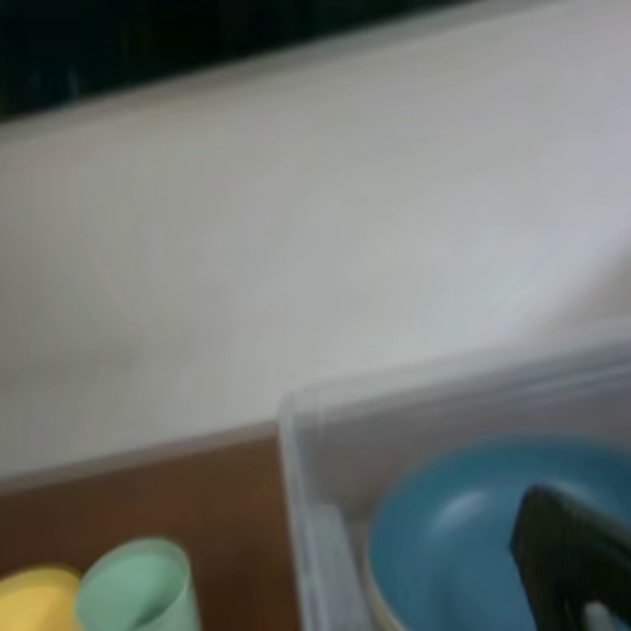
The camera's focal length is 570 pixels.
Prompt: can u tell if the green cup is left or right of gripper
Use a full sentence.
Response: The side of the gripper that the green cup is on is the left.

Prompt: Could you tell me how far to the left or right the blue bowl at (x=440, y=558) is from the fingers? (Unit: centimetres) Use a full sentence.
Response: Relative to the jaws, the side-to-side position of the blue bowl is 13.1 cm to the right.

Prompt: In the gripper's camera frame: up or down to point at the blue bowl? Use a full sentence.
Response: To be aimed dead at the blue bowl, I should move in my camera view down.

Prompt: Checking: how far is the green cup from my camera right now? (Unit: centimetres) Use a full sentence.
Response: From where the picture was taken, the green cup is about 39.6 cm away.

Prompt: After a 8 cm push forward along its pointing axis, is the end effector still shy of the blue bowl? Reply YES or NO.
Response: YES

